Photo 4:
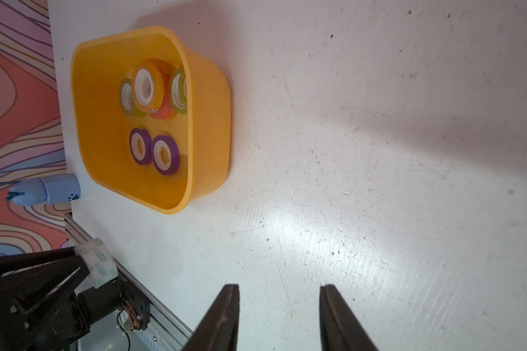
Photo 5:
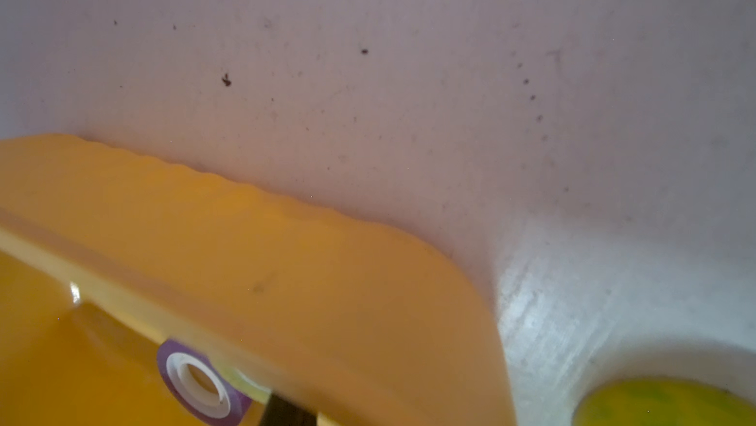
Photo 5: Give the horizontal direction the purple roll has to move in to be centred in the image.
Right
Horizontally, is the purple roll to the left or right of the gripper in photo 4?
Left
